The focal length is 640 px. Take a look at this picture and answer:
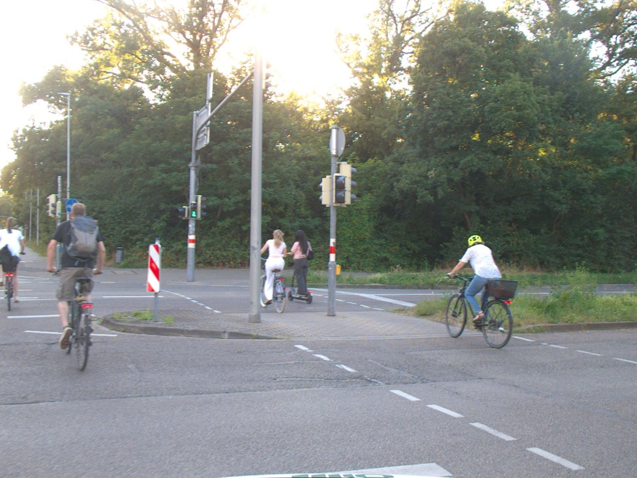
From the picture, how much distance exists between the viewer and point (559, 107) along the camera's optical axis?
30930 millimetres

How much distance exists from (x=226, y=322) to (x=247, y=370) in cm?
372

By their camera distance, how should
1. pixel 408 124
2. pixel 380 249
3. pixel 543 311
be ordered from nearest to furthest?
pixel 543 311 < pixel 408 124 < pixel 380 249

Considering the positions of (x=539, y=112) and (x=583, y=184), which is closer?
(x=539, y=112)

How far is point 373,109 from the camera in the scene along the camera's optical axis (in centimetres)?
4086

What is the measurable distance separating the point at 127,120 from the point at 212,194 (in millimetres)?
7193

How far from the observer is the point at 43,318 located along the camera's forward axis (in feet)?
38.4

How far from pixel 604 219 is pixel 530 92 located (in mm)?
10403

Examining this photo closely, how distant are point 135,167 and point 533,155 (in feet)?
64.8

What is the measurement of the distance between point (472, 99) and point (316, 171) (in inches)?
366

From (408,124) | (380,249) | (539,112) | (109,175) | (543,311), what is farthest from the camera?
(109,175)

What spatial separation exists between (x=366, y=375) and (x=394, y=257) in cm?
2605

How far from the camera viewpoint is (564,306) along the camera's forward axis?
1345 cm

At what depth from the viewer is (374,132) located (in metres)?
38.6

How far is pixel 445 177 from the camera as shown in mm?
29282

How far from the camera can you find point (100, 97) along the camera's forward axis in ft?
117

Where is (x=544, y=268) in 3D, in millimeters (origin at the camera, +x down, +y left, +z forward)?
(1461, -11653, 33335)

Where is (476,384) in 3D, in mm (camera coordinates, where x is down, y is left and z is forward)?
(1544, -1762, 7203)

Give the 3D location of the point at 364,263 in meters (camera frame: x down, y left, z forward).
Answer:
(1.15, -2.25, 31.40)

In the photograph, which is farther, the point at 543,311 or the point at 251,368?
the point at 543,311

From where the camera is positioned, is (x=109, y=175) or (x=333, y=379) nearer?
(x=333, y=379)

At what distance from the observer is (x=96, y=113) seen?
103 feet

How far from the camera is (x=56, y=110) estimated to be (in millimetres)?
37791
